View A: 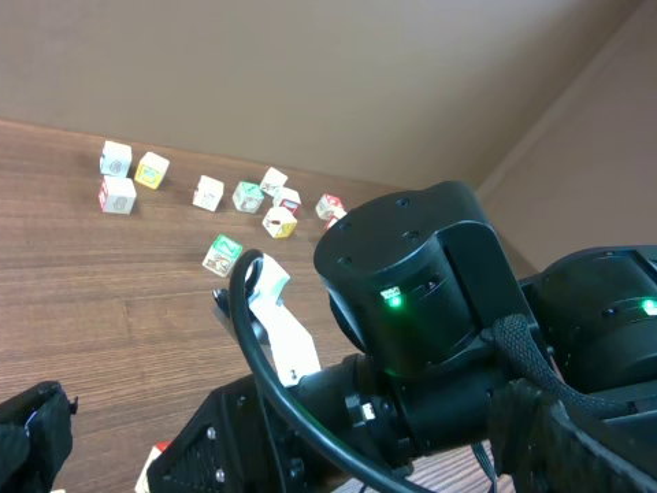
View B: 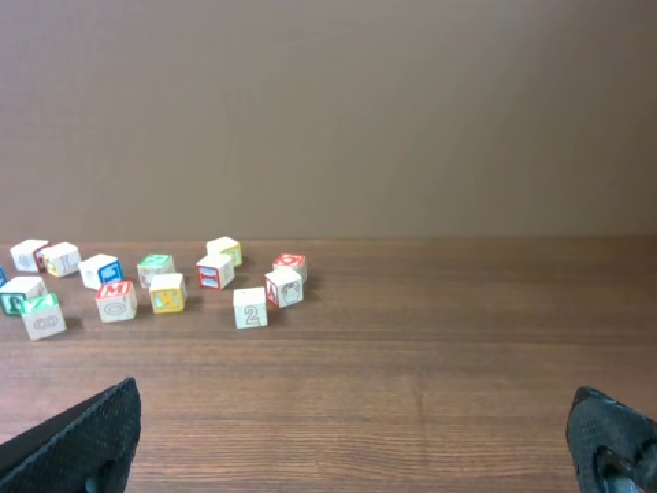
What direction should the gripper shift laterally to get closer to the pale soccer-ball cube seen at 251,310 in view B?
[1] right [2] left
2
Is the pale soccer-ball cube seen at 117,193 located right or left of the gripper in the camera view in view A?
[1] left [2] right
1
